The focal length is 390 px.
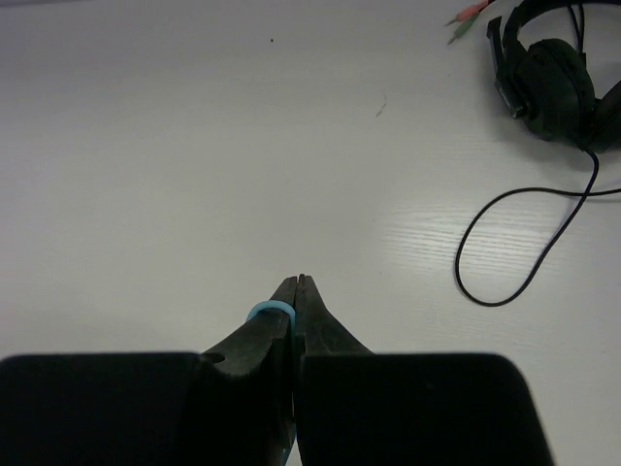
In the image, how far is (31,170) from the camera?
522 millimetres

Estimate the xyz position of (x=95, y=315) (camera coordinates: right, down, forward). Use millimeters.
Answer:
(-255, 93, 448)

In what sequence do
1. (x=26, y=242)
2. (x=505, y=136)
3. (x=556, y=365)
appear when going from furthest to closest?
(x=26, y=242)
(x=505, y=136)
(x=556, y=365)

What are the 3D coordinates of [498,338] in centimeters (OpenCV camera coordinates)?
(16.9, 9.3, 34.5)

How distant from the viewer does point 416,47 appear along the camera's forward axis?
428 millimetres

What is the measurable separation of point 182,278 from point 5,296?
0.254 m

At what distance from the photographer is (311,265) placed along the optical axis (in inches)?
15.78

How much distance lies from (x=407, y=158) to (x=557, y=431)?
28.1 cm

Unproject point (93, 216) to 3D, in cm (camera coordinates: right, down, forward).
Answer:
(-27.6, -2.5, 48.0)

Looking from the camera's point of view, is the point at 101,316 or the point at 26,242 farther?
the point at 26,242

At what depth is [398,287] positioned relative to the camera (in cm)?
37.5

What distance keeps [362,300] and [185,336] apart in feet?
0.642

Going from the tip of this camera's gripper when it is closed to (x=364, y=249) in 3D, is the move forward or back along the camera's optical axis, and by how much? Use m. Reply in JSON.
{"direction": "forward", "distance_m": 0.243}

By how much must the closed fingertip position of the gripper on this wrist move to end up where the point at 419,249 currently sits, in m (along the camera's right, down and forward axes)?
(0.111, -0.005, 0.230)

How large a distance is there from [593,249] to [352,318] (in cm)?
22.8

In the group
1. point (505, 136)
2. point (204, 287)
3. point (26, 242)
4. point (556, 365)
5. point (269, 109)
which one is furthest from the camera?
point (26, 242)

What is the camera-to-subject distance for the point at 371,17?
17.72 inches

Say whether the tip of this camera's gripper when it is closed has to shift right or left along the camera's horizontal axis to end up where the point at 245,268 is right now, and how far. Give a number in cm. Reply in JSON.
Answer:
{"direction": "left", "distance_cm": 6.8}

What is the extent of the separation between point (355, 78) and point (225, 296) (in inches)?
11.25

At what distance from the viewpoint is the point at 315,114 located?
0.439m

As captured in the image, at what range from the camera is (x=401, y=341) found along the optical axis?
1.194 feet

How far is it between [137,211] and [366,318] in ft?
0.995

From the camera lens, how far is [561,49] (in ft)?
1.042

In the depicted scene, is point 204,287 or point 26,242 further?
point 26,242

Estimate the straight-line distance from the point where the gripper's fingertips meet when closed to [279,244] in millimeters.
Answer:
267

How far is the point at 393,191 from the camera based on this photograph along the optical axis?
15.67 inches

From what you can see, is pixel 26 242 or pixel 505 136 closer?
pixel 505 136
